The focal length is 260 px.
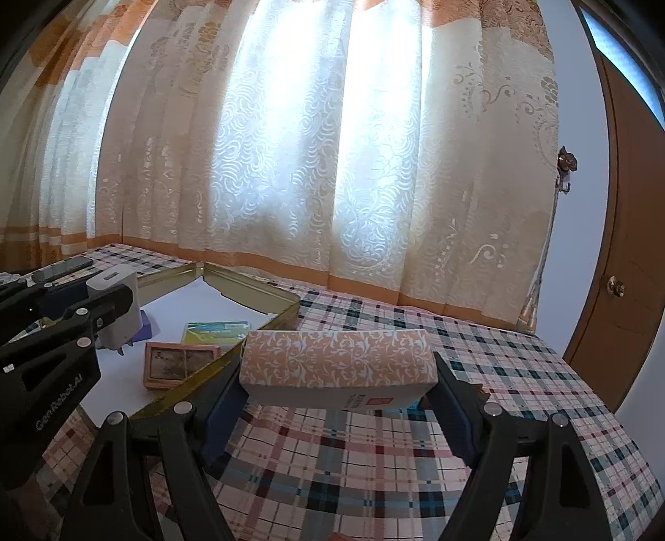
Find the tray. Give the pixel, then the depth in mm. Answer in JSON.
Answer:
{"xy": [265, 292], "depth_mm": 362}

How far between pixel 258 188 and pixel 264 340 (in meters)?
0.486

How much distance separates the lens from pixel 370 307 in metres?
0.486

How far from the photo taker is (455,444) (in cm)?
6.4

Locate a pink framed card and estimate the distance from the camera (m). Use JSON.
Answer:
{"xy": [178, 364], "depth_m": 0.186}

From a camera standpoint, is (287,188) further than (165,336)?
Yes

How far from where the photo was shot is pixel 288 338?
0.099 metres

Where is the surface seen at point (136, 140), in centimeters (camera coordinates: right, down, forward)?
(-50.6, -34.6, 46.6)

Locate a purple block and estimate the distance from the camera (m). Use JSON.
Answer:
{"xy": [146, 324], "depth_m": 0.234}

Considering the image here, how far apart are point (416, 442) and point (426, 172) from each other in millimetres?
440

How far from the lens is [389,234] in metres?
0.476

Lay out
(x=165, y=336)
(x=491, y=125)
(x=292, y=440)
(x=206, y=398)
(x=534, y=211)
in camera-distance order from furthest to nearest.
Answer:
(x=534, y=211)
(x=491, y=125)
(x=165, y=336)
(x=292, y=440)
(x=206, y=398)

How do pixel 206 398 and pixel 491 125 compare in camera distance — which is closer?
pixel 206 398

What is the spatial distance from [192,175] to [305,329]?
409 millimetres

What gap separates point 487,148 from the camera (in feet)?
1.306

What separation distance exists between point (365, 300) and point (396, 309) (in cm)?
6.5

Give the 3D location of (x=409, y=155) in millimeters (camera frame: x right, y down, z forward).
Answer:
(137, -210, 425)

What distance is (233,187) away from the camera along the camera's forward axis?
0.490 metres

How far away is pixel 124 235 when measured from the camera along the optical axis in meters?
0.551

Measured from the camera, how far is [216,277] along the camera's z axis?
1.284 feet

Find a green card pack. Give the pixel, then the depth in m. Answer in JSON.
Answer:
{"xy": [217, 332], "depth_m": 0.247}
